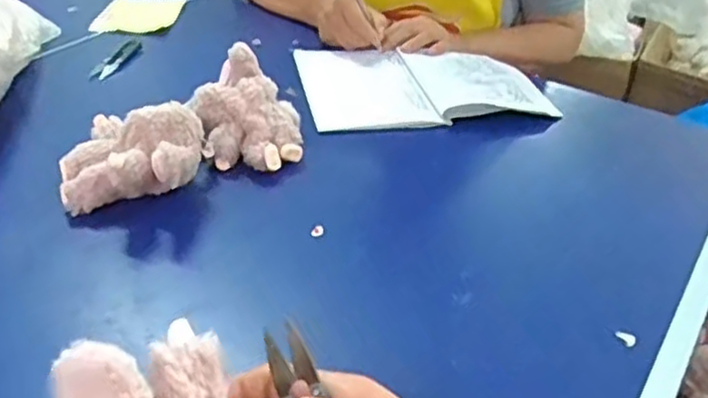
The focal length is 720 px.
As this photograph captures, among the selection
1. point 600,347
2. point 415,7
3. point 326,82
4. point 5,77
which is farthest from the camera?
point 415,7

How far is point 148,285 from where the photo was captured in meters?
0.55

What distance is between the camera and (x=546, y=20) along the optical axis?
1013mm

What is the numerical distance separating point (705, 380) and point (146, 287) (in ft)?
2.33

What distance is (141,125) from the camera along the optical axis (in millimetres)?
602

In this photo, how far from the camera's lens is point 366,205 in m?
0.64

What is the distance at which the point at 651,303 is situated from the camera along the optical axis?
538mm

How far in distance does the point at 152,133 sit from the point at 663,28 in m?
1.43

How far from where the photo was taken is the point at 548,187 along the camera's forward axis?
727 millimetres

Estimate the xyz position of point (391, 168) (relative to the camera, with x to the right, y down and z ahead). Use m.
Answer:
(0.036, -0.029, 0.682)

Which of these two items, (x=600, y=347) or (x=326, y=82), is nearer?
(x=600, y=347)

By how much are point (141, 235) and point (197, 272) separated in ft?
0.21

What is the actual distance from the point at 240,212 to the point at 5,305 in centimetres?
19.6

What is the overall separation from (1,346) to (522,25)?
0.79m

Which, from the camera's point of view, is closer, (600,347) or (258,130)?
(600,347)

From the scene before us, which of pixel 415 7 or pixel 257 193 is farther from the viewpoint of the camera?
pixel 415 7

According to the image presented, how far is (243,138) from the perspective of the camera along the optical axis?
666 mm

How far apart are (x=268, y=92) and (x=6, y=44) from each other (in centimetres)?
27.5

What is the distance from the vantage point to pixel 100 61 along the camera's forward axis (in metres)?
0.84

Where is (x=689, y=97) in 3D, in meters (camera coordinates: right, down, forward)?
(0.680, -0.205, 1.463)

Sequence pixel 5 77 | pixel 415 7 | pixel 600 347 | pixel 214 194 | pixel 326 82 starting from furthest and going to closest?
pixel 415 7
pixel 326 82
pixel 5 77
pixel 214 194
pixel 600 347

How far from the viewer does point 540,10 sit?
1009mm

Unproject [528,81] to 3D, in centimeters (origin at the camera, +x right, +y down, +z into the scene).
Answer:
(20.0, -13.5, 82.6)
